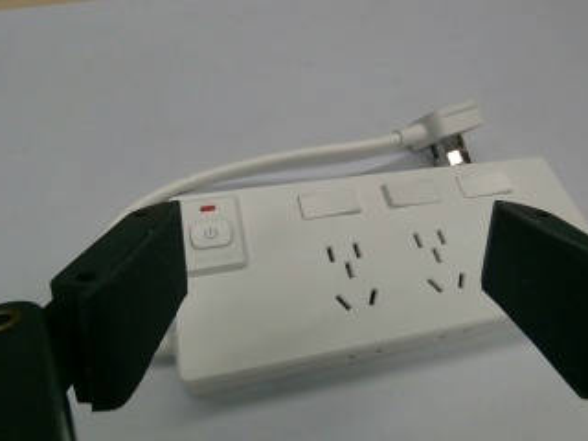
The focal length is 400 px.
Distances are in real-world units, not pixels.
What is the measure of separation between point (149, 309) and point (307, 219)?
0.374 ft

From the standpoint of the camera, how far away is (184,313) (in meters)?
0.164

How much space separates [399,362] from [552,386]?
2.94 inches

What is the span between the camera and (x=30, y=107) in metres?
0.245

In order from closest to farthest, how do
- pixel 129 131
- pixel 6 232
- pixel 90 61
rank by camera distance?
pixel 6 232, pixel 129 131, pixel 90 61

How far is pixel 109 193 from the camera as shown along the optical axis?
8.62 inches

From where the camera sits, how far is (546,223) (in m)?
0.085

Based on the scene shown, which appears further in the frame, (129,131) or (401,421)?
(129,131)

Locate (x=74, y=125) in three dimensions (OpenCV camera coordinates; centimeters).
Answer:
(-13.0, -5.6, 24.0)

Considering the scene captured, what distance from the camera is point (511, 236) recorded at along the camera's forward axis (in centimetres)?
9.2

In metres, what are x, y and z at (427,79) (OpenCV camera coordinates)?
(0.098, -0.103, 0.287)

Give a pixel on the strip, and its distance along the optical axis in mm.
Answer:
(361,276), 178 mm

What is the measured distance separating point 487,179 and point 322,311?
118mm

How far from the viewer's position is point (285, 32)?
302mm

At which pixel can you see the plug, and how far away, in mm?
(447, 125), 219 mm

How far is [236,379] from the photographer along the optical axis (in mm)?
160

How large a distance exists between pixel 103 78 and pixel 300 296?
0.199 metres

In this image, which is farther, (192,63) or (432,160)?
(192,63)

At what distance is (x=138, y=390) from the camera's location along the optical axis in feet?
0.561
